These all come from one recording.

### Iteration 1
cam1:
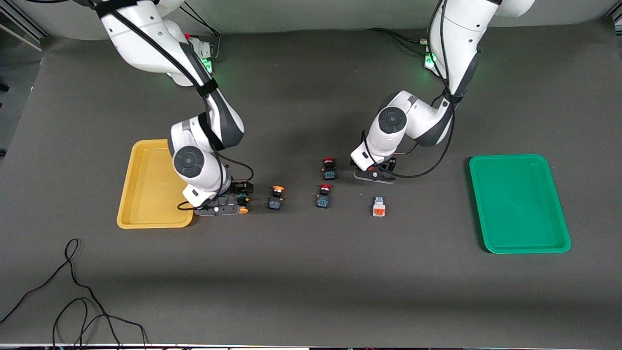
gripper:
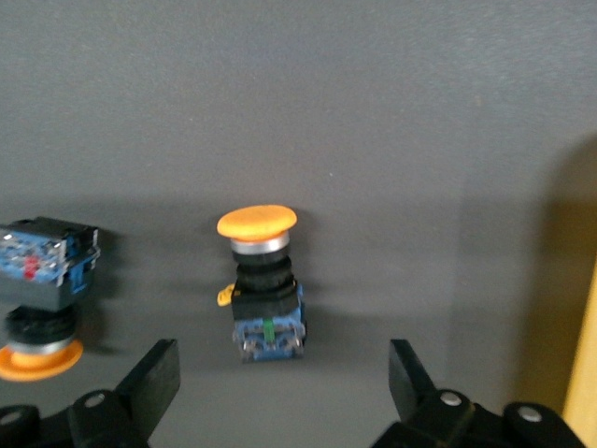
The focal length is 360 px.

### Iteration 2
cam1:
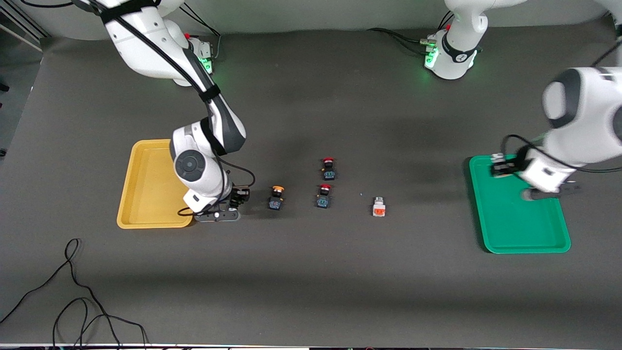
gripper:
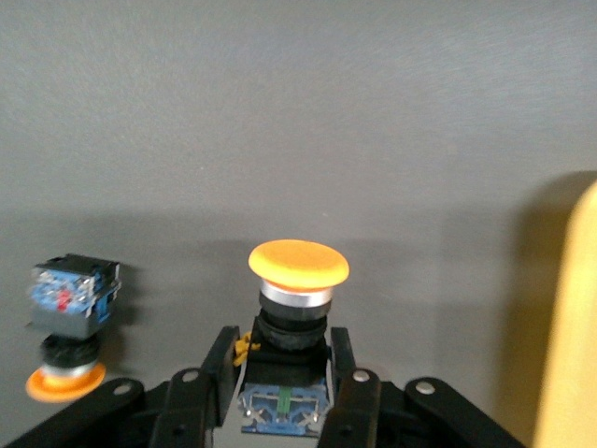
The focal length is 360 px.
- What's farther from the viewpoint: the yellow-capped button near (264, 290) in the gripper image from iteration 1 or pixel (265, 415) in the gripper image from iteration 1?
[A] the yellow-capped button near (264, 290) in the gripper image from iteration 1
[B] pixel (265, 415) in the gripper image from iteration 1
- B
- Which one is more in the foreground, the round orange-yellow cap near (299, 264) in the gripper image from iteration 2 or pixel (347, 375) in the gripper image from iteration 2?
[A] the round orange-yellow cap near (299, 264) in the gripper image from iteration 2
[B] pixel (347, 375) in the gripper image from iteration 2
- B
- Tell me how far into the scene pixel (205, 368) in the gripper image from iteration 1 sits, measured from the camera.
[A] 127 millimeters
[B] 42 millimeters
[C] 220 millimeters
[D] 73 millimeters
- C
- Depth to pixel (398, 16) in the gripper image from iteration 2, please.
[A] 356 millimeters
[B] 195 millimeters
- B
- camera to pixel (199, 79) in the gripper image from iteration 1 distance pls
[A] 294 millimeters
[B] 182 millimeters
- B
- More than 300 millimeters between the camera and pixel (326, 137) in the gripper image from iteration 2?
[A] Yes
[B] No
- B
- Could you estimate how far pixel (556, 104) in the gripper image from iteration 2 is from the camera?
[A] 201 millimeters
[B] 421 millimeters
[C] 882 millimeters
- A
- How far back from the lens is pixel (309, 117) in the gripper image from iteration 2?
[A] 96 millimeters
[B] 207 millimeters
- B
